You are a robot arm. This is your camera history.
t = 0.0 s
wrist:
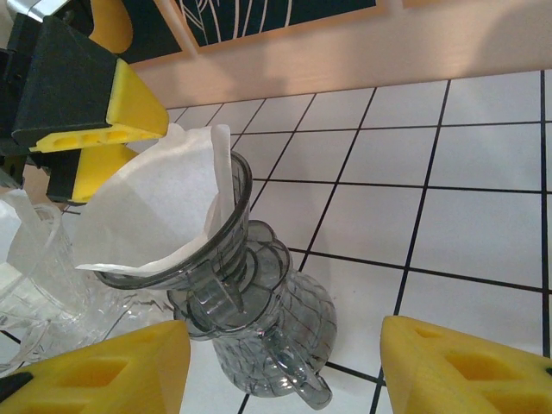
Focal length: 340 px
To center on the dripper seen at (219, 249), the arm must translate left.
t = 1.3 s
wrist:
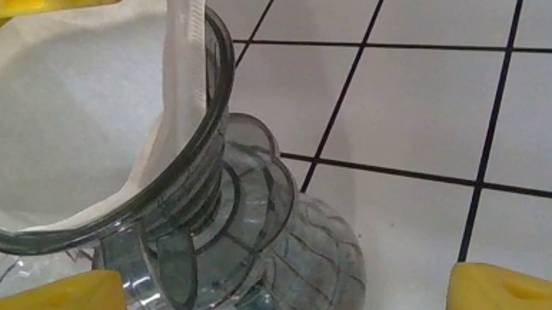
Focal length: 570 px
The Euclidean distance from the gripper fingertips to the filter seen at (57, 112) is fourteen centimetres.
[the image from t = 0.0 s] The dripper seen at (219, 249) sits sixteen centimetres from the camera.
